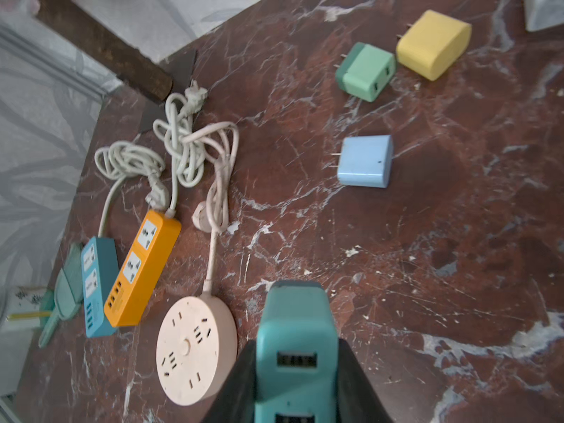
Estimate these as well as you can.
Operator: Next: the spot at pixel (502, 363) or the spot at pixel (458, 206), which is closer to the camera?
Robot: spot at pixel (502, 363)
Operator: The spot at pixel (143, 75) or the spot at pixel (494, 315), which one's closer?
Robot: spot at pixel (494, 315)
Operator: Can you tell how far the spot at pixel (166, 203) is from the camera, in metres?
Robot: 0.382
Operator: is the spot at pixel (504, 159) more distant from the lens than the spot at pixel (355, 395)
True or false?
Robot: true
